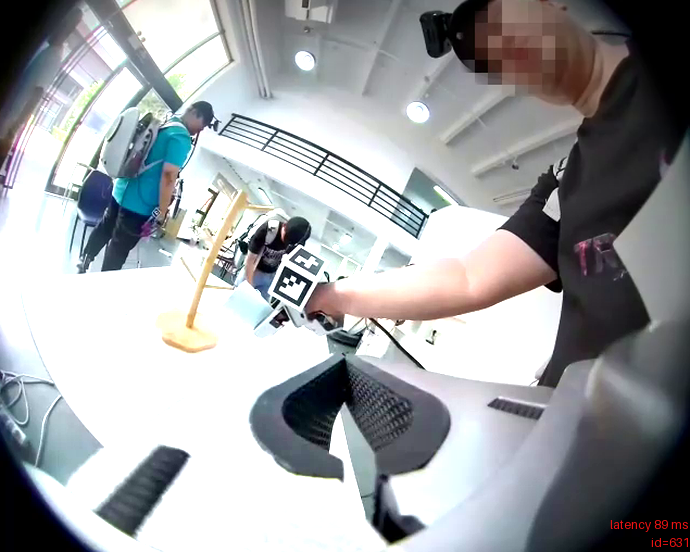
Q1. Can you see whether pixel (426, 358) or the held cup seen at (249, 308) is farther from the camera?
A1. Pixel (426, 358)

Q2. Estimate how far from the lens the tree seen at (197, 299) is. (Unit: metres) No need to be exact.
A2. Around 0.3 meters

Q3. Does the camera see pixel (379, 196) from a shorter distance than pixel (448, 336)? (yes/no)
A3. No

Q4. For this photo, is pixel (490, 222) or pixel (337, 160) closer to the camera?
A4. Pixel (490, 222)

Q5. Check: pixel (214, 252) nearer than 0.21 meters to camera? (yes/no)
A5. No

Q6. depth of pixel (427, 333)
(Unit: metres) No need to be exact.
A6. Around 2.3 meters

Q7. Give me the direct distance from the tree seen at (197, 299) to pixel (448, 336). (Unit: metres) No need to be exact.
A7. Around 2.5 meters

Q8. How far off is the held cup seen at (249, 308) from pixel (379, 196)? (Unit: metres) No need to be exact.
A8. Around 4.1 meters

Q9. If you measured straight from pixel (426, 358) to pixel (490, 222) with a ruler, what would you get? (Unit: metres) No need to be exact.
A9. Around 2.4 meters

